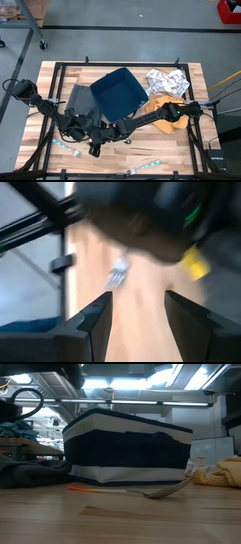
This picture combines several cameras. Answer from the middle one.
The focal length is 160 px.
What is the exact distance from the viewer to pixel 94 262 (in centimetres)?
30.5

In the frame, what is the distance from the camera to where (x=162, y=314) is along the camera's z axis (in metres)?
0.231

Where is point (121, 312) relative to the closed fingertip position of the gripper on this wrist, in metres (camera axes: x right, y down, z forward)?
(-0.011, 0.044, 0.144)

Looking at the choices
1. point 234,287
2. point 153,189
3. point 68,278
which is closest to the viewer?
point 153,189

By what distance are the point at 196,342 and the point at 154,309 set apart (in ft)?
0.563

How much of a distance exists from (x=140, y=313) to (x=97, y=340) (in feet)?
0.597

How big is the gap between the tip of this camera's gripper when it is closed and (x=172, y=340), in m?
0.140

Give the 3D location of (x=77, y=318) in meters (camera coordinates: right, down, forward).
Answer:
(-0.018, 0.019, 0.068)

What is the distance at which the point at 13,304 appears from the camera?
130.7 centimetres

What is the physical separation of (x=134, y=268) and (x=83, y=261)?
105 mm

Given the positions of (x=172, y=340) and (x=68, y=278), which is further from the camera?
(x=68, y=278)

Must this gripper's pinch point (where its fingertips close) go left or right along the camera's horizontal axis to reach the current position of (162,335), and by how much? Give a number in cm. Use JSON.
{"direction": "right", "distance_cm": 4.4}

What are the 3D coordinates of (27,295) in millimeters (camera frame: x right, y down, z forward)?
(-729, 184, 1293)

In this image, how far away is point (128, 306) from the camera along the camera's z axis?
0.828 feet

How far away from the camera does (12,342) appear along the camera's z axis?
0.114ft

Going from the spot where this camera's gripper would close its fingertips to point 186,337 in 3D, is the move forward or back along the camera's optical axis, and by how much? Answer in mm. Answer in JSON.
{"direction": "back", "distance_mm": 31}

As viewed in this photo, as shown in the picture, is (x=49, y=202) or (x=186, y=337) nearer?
(x=186, y=337)

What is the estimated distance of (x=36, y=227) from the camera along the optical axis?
36.8 centimetres

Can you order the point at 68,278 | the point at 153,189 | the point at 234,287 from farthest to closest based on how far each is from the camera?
the point at 68,278 > the point at 234,287 > the point at 153,189

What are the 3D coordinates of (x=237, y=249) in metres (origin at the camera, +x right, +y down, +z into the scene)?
(0.158, -0.030, 0.216)

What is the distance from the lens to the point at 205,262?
236 mm

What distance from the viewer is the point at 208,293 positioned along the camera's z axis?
0.220m

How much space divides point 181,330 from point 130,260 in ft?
0.672

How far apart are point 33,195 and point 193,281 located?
1.071 ft

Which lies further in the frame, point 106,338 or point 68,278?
point 68,278

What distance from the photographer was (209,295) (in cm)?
21.9

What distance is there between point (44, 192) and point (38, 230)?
0.086 metres
